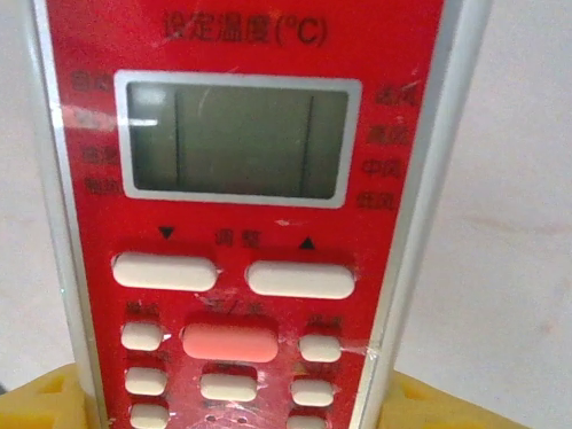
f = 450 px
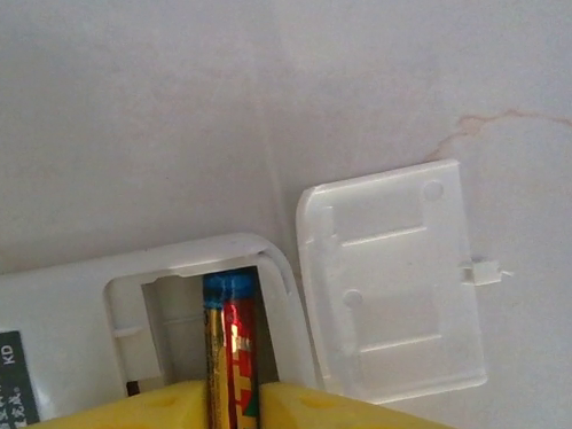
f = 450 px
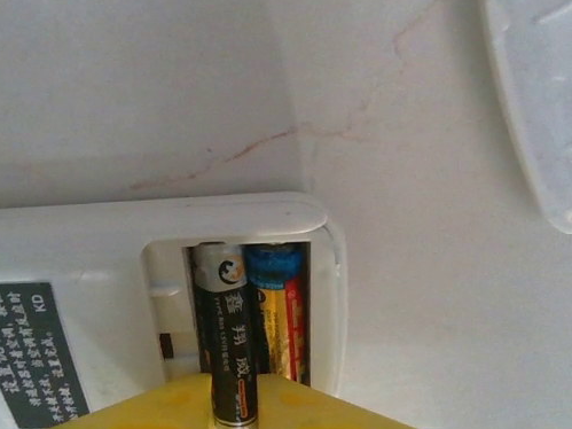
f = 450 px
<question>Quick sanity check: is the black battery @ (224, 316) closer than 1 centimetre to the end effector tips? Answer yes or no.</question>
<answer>no</answer>
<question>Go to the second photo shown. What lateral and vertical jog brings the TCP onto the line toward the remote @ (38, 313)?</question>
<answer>left by 3.7 centimetres, up by 2.2 centimetres</answer>
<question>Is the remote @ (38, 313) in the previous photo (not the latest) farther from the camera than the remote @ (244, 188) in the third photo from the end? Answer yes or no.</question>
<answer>yes</answer>
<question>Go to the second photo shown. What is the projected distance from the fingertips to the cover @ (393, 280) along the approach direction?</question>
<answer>1.0 centimetres</answer>
